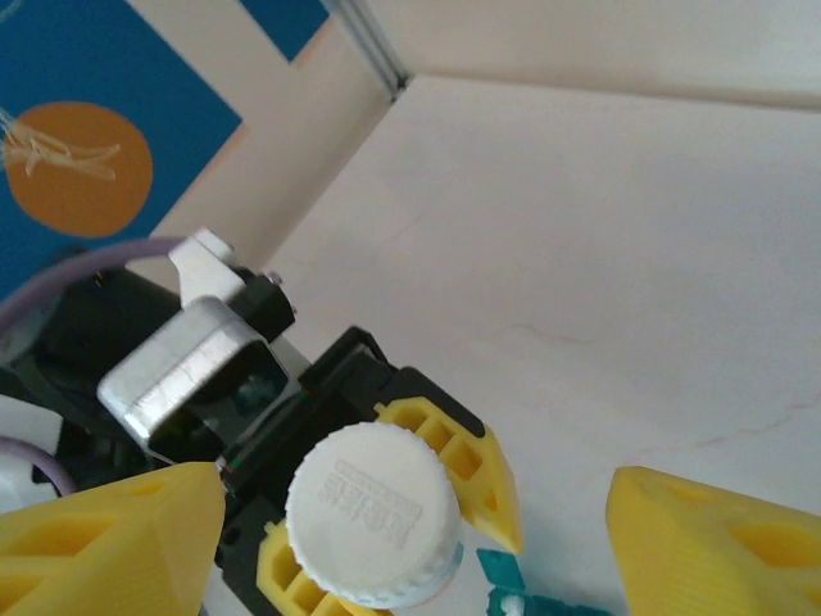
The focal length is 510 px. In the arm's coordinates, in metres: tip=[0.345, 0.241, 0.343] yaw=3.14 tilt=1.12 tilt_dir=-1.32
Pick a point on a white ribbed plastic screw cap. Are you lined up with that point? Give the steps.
White ribbed plastic screw cap: pixel (372, 513)
Spot straight below the gripper: (643, 601)
Offset right in the image ≈ -0.021 m
Offset up in the image ≈ 0.001 m
Image right, in the arm's axes = (cos(yaw), sin(yaw)) = (cos(3.14), sin(3.14)) = (-1.000, 0.002)
Image up, in the arm's axes = (-sin(yaw), cos(yaw)) = (-0.002, -1.000)
Move = offset right · image right + offset up · image up = -0.021 · (-1.000, 0.002) + 0.001 · (-0.002, -1.000) = (0.021, -0.001) m
Goal = tip + move = (0.345, 0.241) + (0.021, -0.001) = (0.366, 0.240) m
Distance to move = √(0.021² + (-0.001)²) = 0.021 m
Lined up (within 0.02 m)? 0.021 ≥ 0.02, so no
